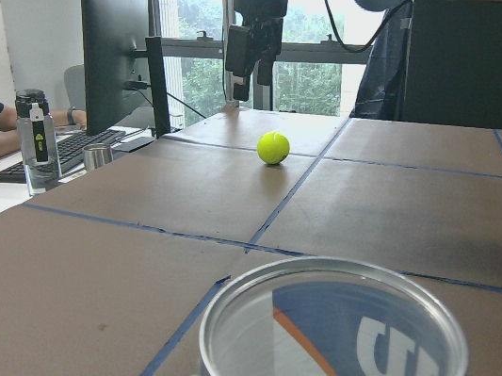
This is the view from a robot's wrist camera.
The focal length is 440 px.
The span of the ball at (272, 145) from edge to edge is 6.7cm.
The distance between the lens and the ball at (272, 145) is 88.1cm.
